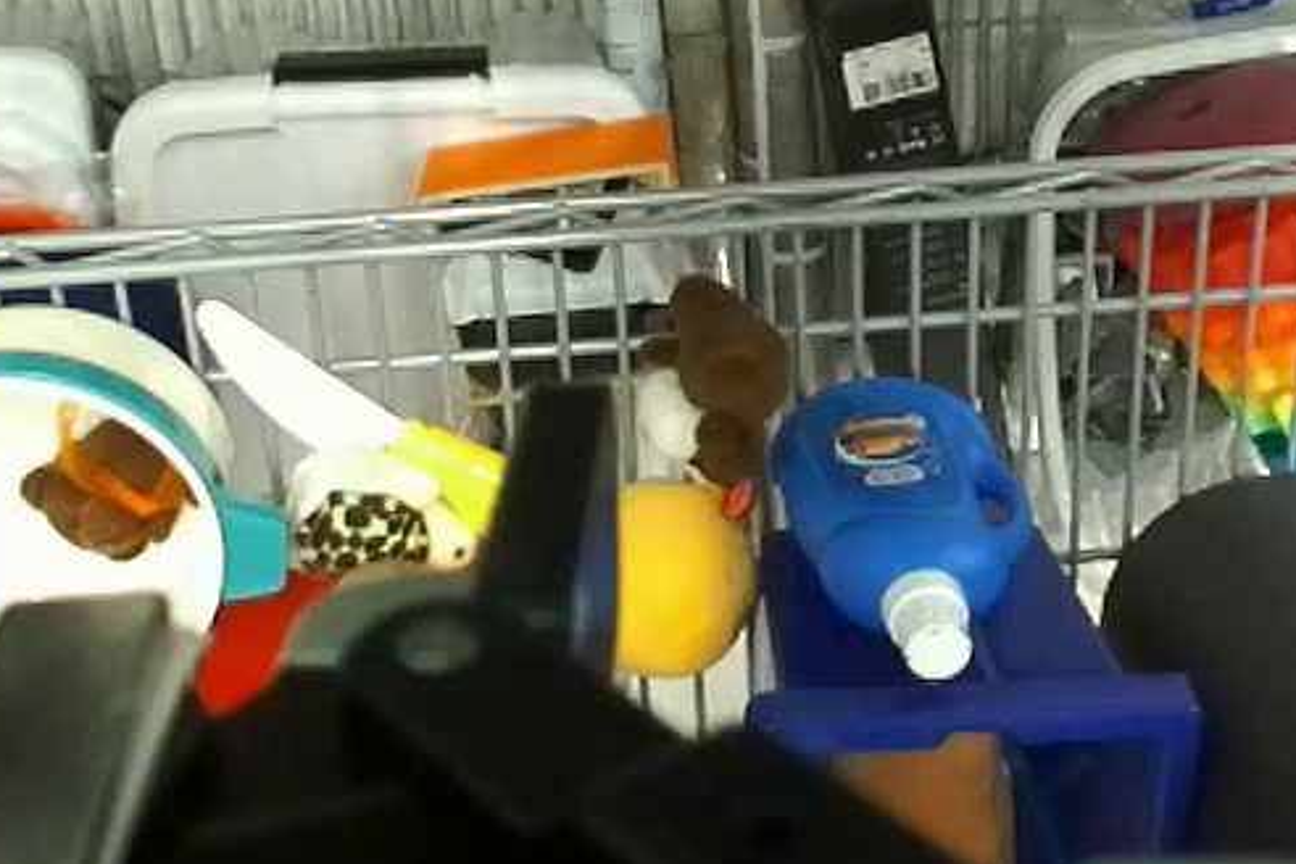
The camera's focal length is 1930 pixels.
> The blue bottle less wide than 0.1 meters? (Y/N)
Y
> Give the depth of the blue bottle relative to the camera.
0.596 meters
